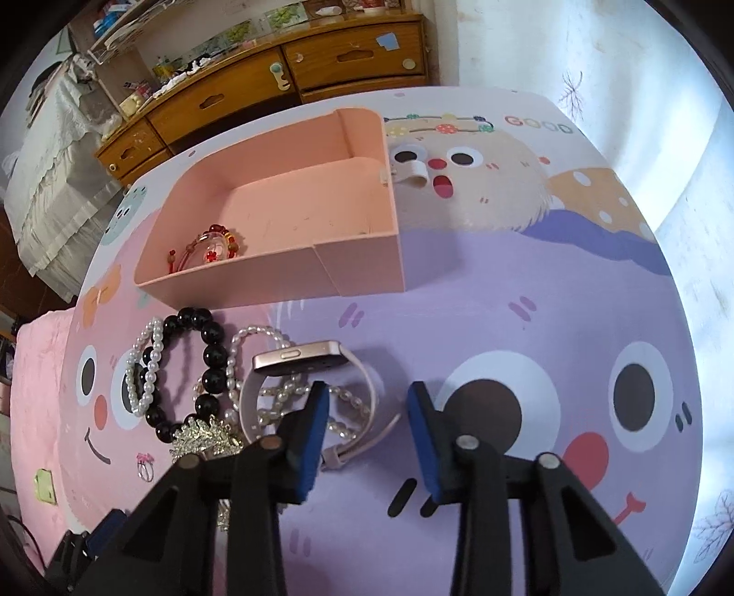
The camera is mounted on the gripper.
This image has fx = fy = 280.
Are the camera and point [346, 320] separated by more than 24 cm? No.
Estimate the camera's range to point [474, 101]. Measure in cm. 22.6 cm.
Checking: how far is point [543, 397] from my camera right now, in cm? 11.5 cm.
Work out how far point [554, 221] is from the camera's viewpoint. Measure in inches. 6.0 in.
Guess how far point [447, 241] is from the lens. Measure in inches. 6.2 in.
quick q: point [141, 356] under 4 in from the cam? No.
